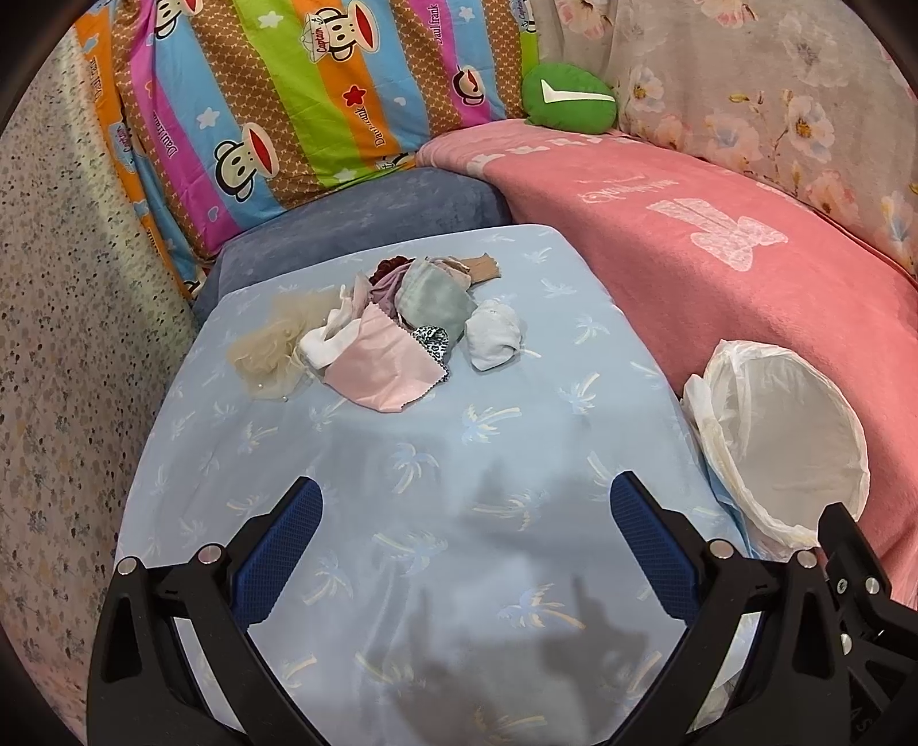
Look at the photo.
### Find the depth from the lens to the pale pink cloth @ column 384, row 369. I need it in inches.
Estimated at 13.2 in.

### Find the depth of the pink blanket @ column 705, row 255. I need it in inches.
Estimated at 15.5 in.

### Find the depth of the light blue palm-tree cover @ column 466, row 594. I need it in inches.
Estimated at 8.5 in.

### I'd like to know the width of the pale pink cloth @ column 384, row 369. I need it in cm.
Approximately 8.2 cm.

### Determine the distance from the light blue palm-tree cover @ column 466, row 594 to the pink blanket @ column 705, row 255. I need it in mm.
approx 503 mm

